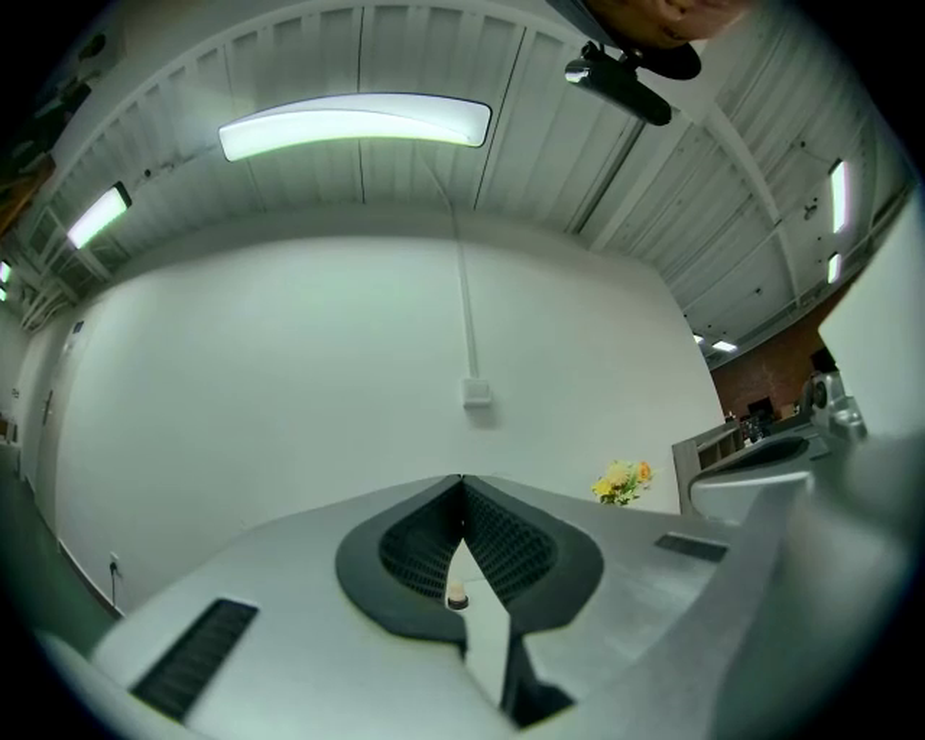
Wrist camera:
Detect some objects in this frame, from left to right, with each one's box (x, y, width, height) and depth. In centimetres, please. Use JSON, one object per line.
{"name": "white electrical box", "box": [462, 379, 29, 30], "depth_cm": 69.4}
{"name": "yellow flower bouquet", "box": [591, 461, 61, 45], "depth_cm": 42.3}

